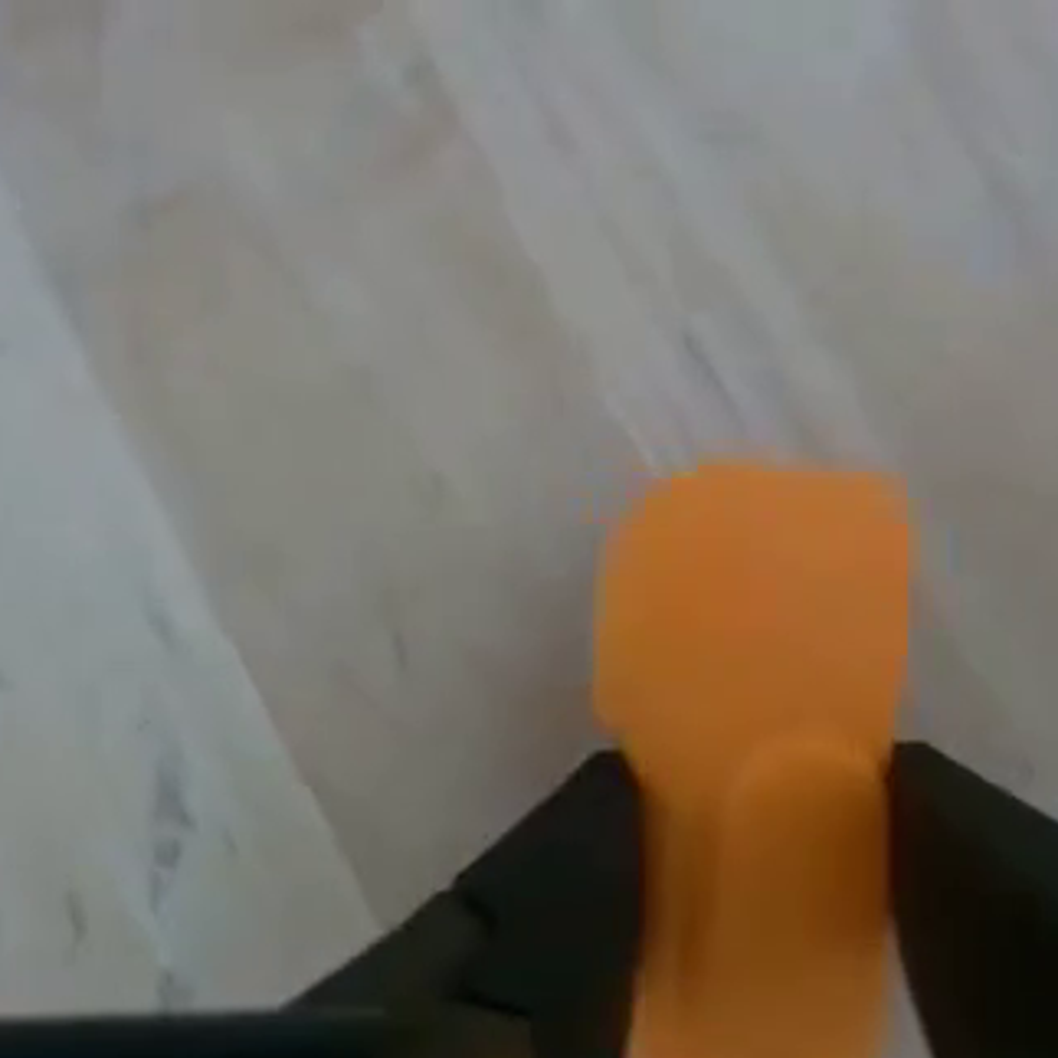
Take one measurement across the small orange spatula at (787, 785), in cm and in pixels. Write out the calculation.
True size: about 2.1 cm
Edges: (634, 776), (886, 791)
Size in the image = sqrt((886 - 634)^2 + (791 - 776)^2) = 252 px
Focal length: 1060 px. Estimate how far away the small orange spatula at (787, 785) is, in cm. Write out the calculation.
Distance from the camera = focal length * true size / size in the image = 1060 * 2.1 / 252 = 8.8 cm
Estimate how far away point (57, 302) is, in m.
0.10
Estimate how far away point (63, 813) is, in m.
0.10
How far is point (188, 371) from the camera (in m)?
0.10
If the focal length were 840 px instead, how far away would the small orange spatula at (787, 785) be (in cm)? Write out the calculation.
Distance from the camera = focal length * true size / size in the image = 840 * 2.1 / 252 = 7.0 cm
